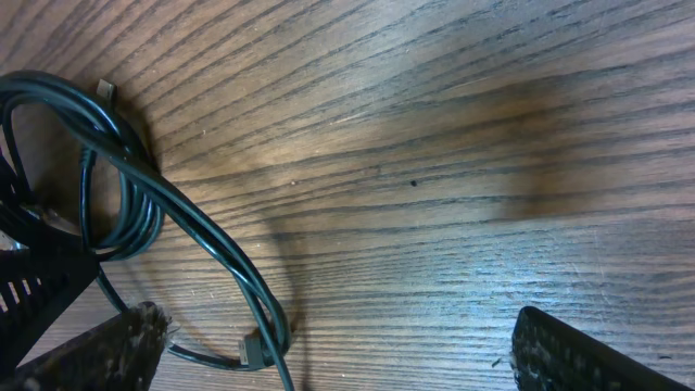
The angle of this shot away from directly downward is 28°.
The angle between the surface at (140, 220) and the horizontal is 24°.
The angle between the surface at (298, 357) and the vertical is 90°.
